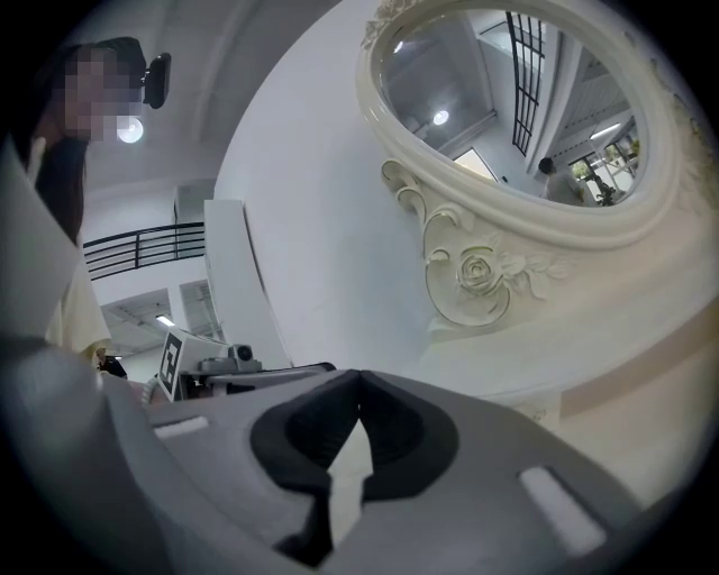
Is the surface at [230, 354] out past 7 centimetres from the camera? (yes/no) Yes
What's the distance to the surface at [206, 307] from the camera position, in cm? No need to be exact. I'd estimate 325 centimetres.
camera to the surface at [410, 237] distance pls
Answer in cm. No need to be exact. It's about 31 centimetres away.
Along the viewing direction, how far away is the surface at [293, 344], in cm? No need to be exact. 77 centimetres from the camera.
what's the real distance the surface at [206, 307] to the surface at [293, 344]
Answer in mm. About 4187 millimetres apart.
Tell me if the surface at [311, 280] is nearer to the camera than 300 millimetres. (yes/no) No
